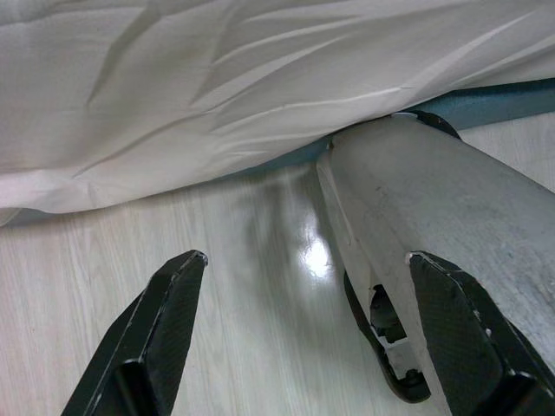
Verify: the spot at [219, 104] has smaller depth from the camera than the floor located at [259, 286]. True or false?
True

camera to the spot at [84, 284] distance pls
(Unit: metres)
About 0.54 metres

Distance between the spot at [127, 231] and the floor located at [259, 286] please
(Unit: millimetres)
About 216 millimetres

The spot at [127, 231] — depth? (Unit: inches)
About 21 inches

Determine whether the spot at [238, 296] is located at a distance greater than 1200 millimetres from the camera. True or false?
False

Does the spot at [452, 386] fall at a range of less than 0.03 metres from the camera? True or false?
False

